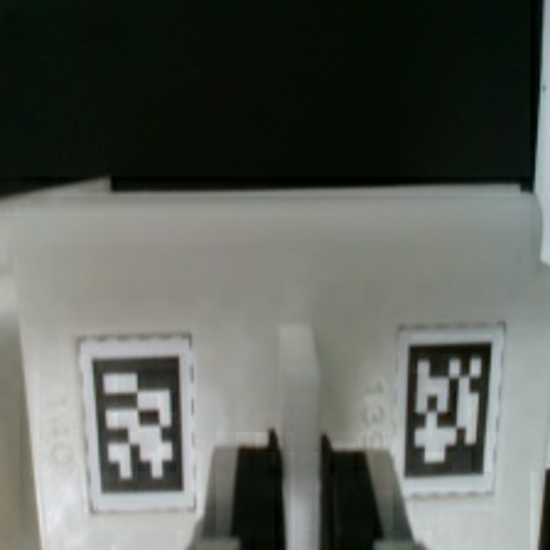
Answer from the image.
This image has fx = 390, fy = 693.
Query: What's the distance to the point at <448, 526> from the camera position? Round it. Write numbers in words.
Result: four inches
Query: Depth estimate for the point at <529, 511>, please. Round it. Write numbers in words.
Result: four inches
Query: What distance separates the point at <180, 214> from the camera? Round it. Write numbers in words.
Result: three inches
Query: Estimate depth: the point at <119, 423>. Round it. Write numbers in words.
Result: four inches
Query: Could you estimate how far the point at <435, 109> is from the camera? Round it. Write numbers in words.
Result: six inches
